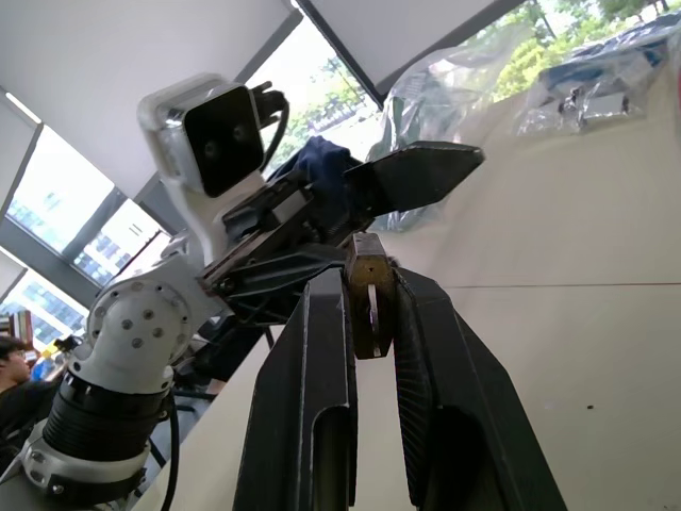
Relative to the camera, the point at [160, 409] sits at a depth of 24 centimeters.
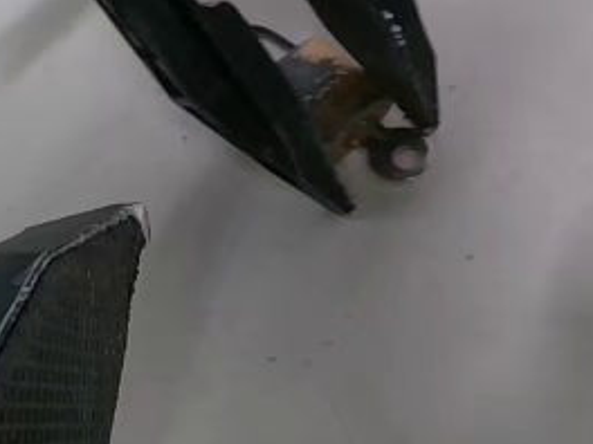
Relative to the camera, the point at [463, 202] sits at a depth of 16 centimeters.
